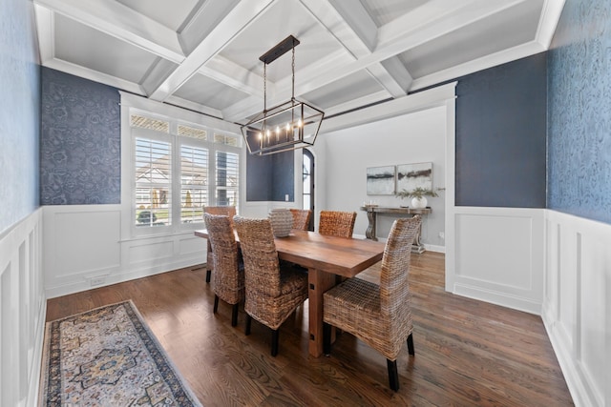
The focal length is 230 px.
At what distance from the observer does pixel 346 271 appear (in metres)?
1.46

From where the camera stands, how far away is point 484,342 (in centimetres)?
188

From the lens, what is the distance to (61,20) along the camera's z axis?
6.88 feet

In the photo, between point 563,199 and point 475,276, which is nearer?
point 563,199

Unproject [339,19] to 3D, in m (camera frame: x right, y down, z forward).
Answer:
(0.27, -1.47, 1.88)

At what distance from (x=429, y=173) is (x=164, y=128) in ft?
16.9

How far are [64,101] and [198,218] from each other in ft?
7.13

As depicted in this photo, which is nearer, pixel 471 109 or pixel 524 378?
pixel 524 378

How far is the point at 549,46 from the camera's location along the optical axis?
2.22 metres

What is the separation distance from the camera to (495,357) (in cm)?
170

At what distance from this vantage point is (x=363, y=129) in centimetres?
618

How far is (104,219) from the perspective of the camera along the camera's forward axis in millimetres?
3062

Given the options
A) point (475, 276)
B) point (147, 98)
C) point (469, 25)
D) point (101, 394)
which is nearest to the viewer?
point (101, 394)

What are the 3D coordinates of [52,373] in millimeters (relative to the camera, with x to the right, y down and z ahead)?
(-1660, 1117, 1542)

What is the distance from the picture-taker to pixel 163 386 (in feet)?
4.76

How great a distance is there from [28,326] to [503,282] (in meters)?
3.96

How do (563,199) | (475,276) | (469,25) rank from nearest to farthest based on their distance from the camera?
(563,199) → (469,25) → (475,276)

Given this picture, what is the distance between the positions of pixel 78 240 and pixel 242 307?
2.23 m

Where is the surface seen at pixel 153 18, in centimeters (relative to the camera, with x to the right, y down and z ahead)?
(-139, -169, 214)

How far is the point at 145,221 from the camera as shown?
3.44m

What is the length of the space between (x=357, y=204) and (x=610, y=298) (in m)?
5.28

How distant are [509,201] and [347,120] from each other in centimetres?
239

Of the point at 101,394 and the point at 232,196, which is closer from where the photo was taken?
the point at 101,394
